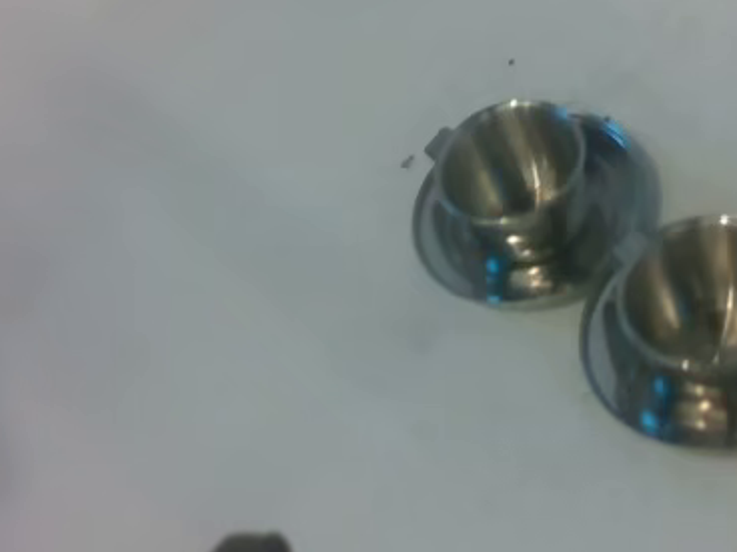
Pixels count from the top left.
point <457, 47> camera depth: 548 mm.
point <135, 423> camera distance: 487 mm.
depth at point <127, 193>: 557 mm.
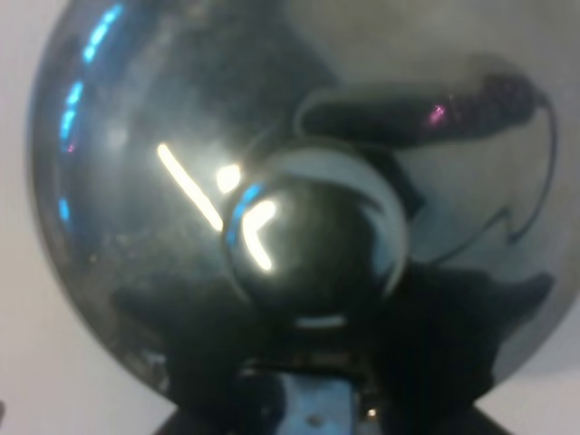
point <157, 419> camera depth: 181 mm.
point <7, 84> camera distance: 161 mm.
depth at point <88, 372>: 177 mm.
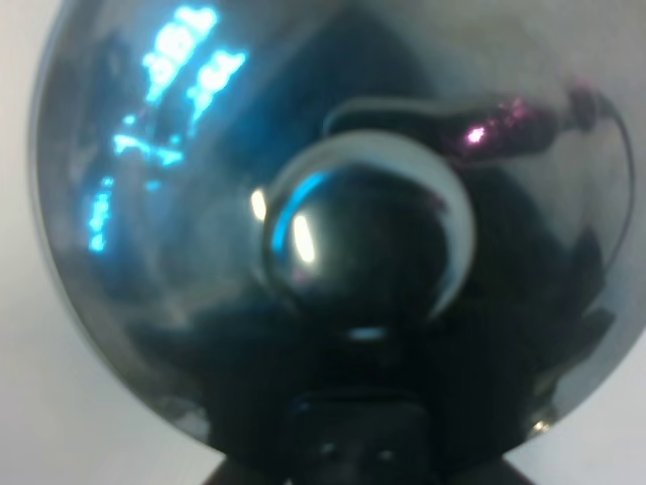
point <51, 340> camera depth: 236 mm.
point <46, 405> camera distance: 245 mm.
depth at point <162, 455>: 272 mm.
